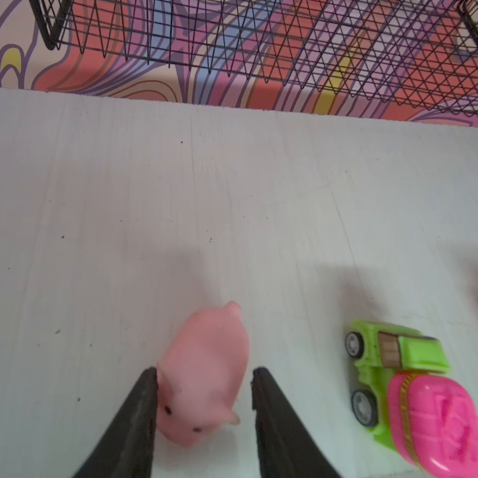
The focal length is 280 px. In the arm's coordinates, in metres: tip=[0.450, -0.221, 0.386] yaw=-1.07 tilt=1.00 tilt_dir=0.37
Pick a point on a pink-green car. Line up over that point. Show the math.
Pink-green car: pixel (414, 396)
Spot straight below the gripper: (193, 386)
Gap right in the image ~ 0.074 m
Gap up in the image ~ -0.004 m
Image right, in the arm's axes = (cos(yaw), sin(yaw)) = (cos(-1.07), sin(-1.07)) = (0.480, -0.877)
Image up, in the arm's axes = (-sin(yaw), cos(yaw)) = (0.877, 0.480)
Move = gap right * image right + gap up * image up = 0.074 * (0.480, -0.877) + (-0.004) * (0.877, 0.480) = (0.032, -0.067) m
New position = tip + move = (0.450, -0.221) + (0.032, -0.067) = (0.482, -0.288) m
Distance to move = sqrt(0.032**2 + (-0.067)**2) = 0.074 m
Lined up to begin with (within 0.02 m)? 0.074 >= 0.02, so no
